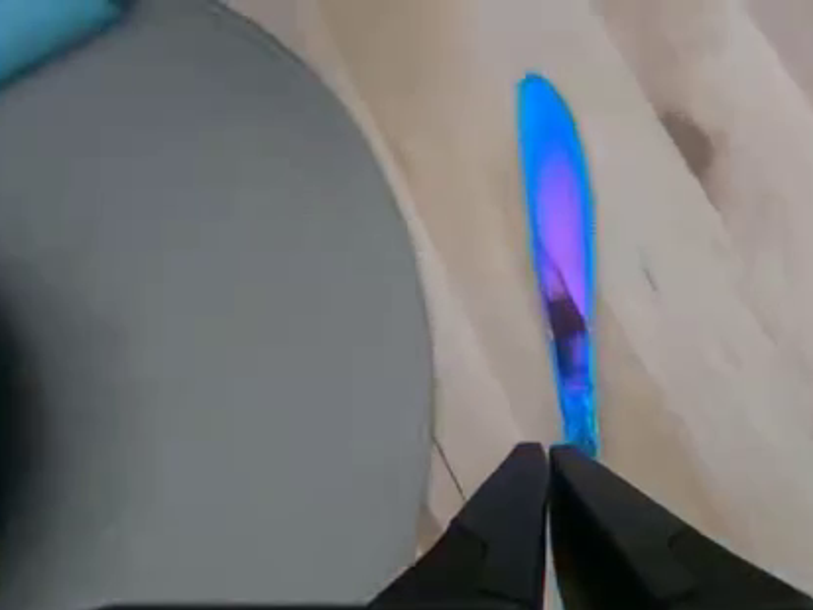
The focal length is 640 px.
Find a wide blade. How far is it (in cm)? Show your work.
Position in the image: (546, 178)
Opposite edges: (534, 267), (591, 260)
Size in pixels = √((591 − 534)² + (267 − 260)²) = 57 px
Actual size ≈ 1.9 cm
Distance = focal length × actual size ÷ size in pixels = 640 × 1.9 ÷ 57 = 21.3 cm
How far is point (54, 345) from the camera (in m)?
0.23
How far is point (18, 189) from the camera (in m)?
0.25
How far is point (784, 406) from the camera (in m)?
0.19
